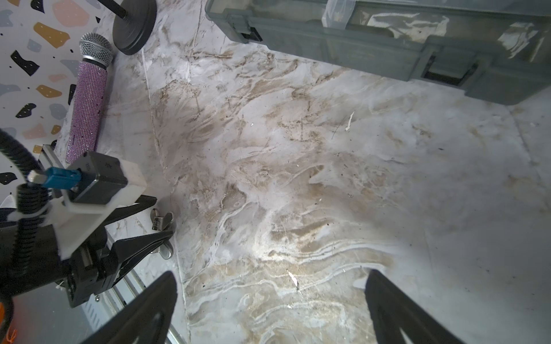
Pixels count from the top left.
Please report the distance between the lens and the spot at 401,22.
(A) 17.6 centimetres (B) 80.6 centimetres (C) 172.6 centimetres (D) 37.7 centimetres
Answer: A
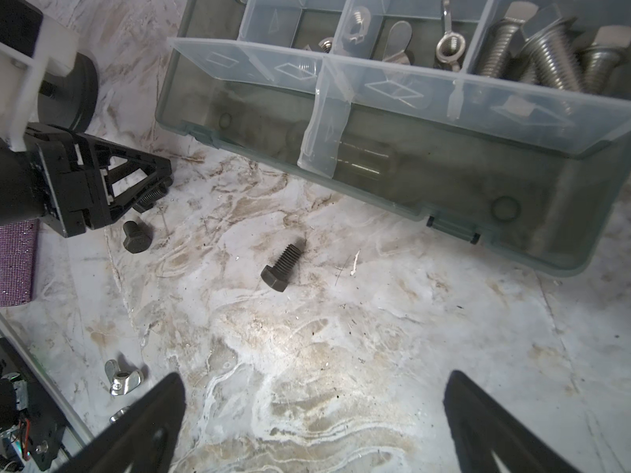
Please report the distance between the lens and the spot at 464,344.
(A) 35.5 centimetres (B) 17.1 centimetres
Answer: B
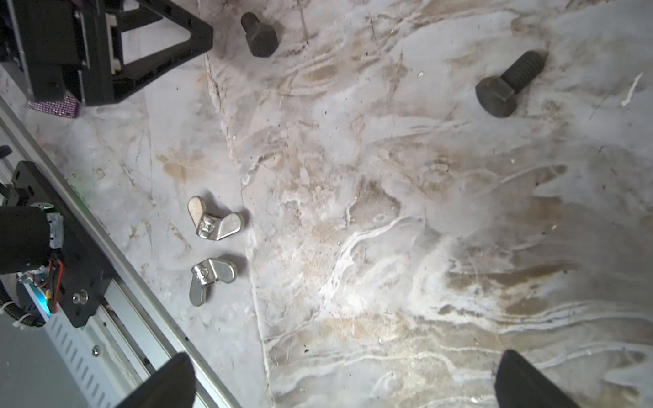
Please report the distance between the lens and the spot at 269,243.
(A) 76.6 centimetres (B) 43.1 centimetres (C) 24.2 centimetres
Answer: C
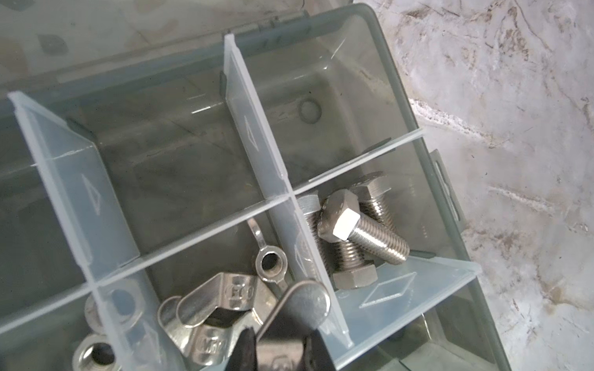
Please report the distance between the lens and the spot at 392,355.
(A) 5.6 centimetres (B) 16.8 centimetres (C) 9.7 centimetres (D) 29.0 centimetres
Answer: B
